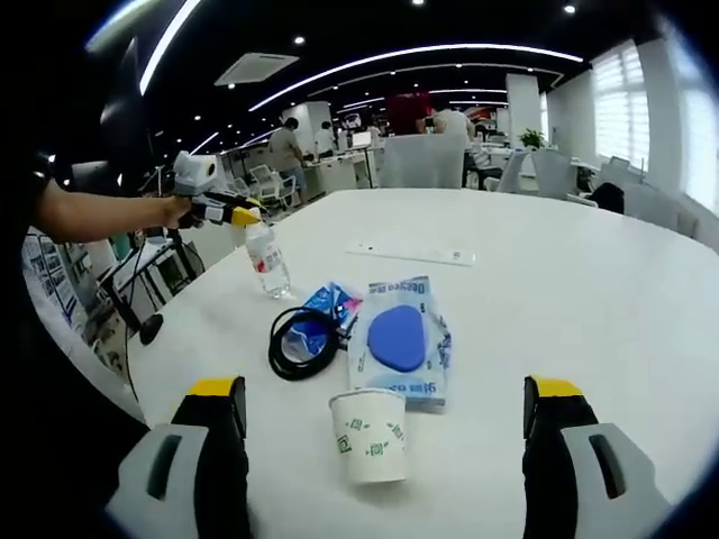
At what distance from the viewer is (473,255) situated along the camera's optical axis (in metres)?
0.505

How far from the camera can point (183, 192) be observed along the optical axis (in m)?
0.273

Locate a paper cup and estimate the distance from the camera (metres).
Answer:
(370, 436), 0.173 metres

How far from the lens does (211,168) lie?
1.010 feet

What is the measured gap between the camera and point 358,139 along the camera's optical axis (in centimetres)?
375.1

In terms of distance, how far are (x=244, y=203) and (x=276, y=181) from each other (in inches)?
133.01

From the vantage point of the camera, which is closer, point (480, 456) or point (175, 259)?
point (480, 456)

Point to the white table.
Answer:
[584,303]

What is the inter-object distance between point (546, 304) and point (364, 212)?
0.663 metres

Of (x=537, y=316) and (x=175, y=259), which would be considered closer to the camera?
(x=537, y=316)

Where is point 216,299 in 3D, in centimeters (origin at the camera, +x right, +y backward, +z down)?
(-40.2, -49.1, 6.3)

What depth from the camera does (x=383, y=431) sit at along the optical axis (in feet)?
0.581

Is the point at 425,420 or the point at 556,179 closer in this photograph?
the point at 425,420

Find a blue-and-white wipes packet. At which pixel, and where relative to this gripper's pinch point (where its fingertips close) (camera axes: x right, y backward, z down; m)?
(399, 338), offset (0.019, -0.197, 0.036)

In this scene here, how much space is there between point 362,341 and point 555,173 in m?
2.210

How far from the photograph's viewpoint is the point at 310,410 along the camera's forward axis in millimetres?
253

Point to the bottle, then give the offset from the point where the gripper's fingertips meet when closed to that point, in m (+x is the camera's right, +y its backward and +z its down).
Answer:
(269, 265), offset (-0.209, -0.273, -0.070)

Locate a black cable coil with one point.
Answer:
(300, 340)

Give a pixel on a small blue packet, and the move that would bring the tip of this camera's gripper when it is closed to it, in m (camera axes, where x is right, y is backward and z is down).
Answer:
[328, 301], offset (-0.099, -0.288, -0.006)

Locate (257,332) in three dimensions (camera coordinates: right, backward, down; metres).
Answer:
(-0.217, -0.382, 0.107)

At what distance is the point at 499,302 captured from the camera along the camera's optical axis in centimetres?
36.9

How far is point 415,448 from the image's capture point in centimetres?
20.1

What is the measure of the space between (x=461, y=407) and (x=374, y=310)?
0.201 m
